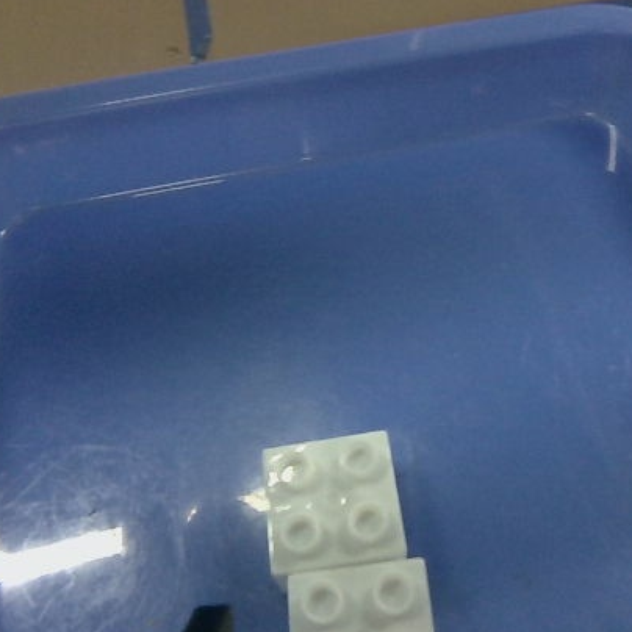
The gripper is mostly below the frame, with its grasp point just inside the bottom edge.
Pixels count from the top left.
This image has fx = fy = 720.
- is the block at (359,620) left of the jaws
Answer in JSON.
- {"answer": true}
